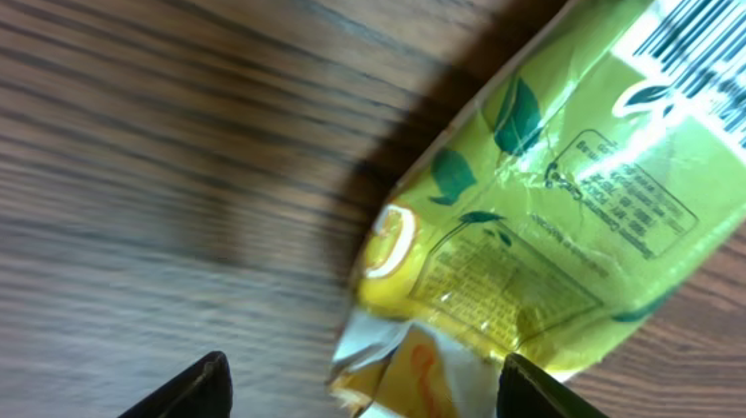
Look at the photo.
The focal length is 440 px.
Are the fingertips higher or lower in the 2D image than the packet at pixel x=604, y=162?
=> Lower
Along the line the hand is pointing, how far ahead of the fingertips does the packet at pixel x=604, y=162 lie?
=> About 1.5 centimeters
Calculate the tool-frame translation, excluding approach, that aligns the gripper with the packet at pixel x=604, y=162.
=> Right: 5.1 centimeters, up: 4.4 centimeters
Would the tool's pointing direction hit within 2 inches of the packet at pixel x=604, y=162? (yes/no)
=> No
